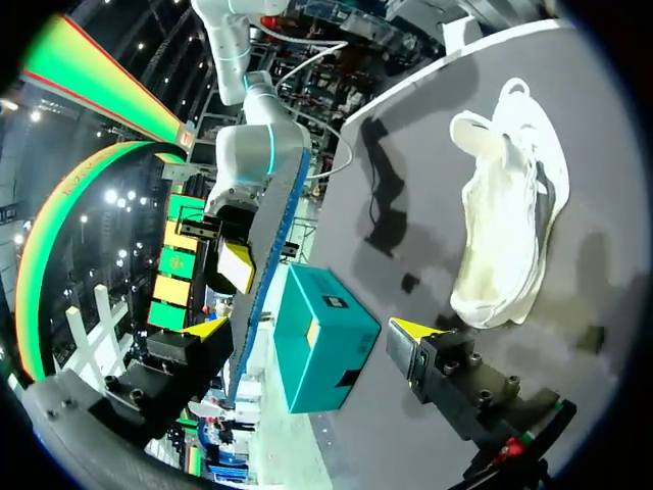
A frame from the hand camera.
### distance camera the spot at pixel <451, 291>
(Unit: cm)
28 cm.

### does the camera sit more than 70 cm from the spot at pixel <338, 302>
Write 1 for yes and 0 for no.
0

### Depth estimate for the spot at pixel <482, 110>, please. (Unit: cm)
Depth: 24 cm.

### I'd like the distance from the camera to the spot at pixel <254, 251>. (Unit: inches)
Roughly 6 in.

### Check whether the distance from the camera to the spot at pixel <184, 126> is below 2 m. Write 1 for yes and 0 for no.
0

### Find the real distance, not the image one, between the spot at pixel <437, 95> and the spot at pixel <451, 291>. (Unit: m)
About 0.41 m, straight-line.

